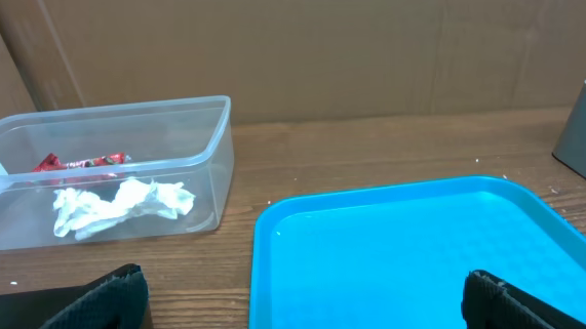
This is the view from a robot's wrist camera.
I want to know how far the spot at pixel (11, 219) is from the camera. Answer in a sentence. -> I'd say 34.9 centimeters.
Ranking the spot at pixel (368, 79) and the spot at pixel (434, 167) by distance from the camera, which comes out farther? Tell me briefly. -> Probably the spot at pixel (368, 79).
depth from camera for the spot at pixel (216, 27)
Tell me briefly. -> About 54.1 centimeters from the camera.
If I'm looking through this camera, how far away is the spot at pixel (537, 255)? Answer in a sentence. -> The depth is 29.7 centimeters.
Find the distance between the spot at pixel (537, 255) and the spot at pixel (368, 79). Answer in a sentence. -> I'd say 37.1 centimeters.
